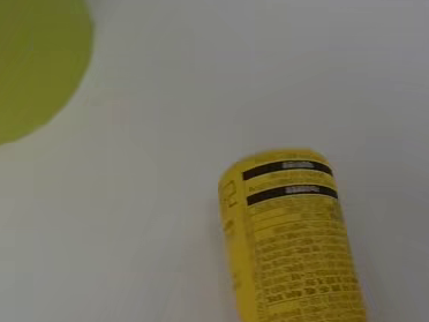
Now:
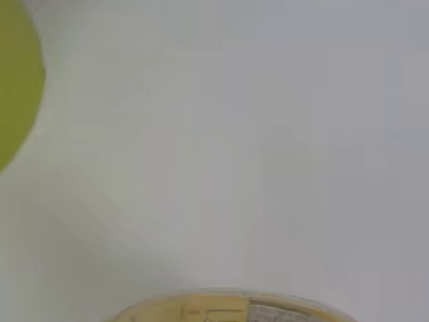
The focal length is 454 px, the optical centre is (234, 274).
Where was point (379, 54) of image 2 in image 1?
out of view
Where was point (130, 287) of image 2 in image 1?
[182, 156]
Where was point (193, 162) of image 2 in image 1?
[217, 56]
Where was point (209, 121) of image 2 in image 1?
[225, 25]
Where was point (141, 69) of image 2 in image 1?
[166, 3]
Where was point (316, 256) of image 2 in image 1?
[330, 98]
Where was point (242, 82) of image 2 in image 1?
out of view
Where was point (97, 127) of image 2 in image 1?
[139, 50]
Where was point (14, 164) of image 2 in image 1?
[79, 90]
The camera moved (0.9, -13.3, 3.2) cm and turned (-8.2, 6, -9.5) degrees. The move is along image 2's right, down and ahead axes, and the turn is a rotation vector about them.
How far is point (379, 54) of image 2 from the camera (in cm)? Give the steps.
Match in image 1: out of view, so can't triangulate
Depth by eye ≈ 25.4 cm
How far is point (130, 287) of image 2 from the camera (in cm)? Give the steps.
Match in image 1: (182, 156)
Lens distortion: small
With the camera's turn undone = (182, 156) rotated by (8.2, -6, 9.5) degrees = (157, 69)
Shift in y = 69 - 287 = -218 px
Pixels from centre = 69 - 274 = -205 px
Depth = (focal length · move down - pixels from centre · move ahead) / shift = (454 · (-13.3) - (-205) · 3.2) / (-218) = (-6038.2 - (-656)) / (-218) = -5382.2 / (-218) = 24.7 cm
